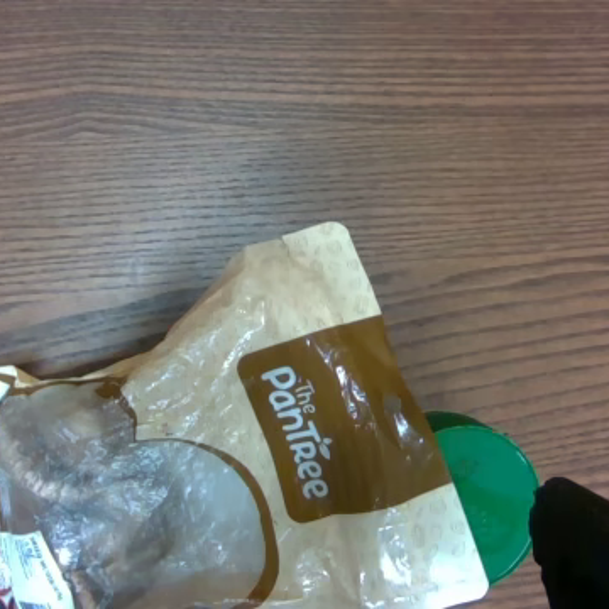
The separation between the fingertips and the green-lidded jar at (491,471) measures 14.6cm.
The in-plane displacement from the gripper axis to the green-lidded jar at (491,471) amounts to 8.4cm right and 7.5cm down.
